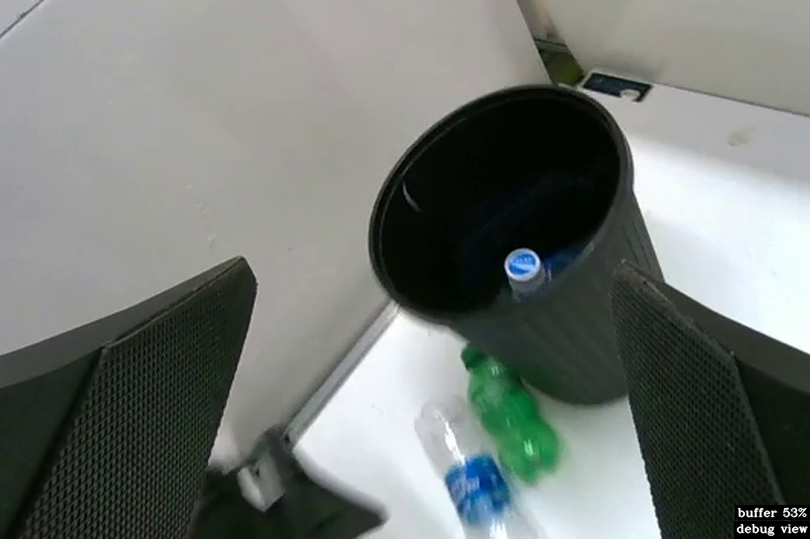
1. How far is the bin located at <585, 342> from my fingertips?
around 39.9 centimetres
